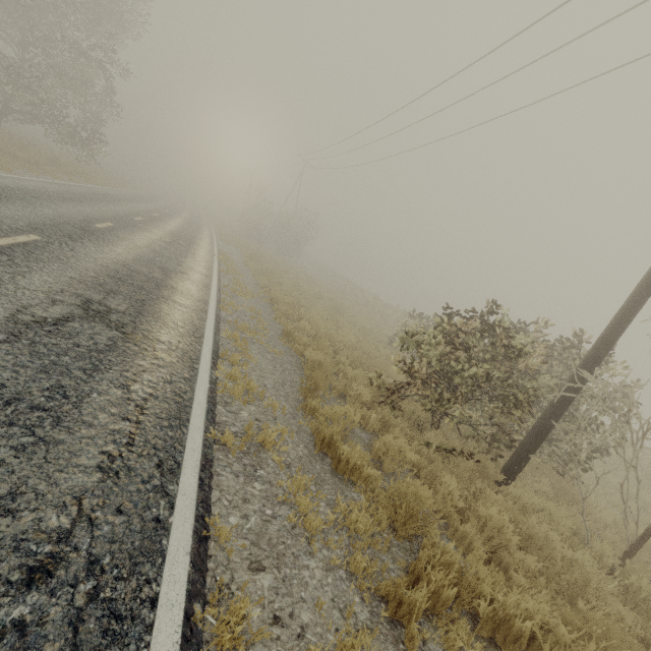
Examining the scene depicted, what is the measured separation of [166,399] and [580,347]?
9337 mm

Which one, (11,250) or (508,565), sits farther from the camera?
(11,250)

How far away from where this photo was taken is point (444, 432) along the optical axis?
25.1ft

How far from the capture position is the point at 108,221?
11188mm

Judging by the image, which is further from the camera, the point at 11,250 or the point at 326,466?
the point at 11,250

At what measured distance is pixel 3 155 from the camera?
15.1 m

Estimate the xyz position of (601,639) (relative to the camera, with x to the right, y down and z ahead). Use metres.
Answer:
(2.95, 3.35, 3.47)

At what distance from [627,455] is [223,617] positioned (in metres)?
15.9

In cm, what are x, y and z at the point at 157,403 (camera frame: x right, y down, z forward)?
(-191, 88, 370)

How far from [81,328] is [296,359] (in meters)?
4.47

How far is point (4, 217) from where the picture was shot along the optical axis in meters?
6.77

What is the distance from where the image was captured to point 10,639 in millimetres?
1565

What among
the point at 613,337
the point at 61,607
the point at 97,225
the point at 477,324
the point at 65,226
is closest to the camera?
the point at 61,607

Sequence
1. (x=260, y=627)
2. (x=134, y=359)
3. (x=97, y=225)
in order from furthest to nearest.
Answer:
(x=97, y=225) > (x=134, y=359) > (x=260, y=627)

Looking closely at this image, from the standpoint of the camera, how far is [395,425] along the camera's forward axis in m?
6.31

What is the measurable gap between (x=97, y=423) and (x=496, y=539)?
4.98 m

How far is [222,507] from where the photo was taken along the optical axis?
9.84 ft

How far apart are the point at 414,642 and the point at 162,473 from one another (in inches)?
97.8

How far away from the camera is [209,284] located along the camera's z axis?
10.1 m

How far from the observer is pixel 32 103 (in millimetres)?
18047

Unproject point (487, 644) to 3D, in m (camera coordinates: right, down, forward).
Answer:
(1.51, 2.97, 3.03)

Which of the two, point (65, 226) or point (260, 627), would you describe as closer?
point (260, 627)
